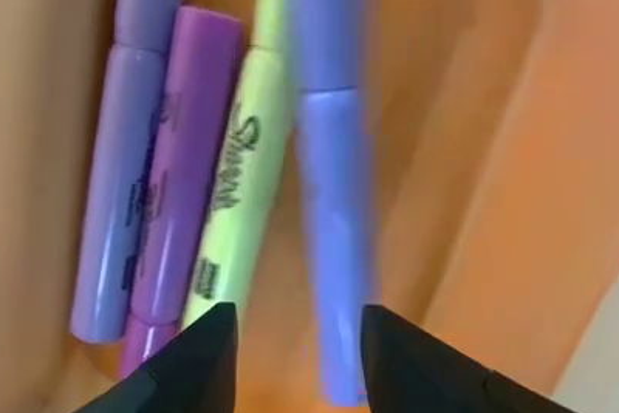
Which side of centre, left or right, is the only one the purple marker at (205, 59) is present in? left
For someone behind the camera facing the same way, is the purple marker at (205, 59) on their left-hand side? yes
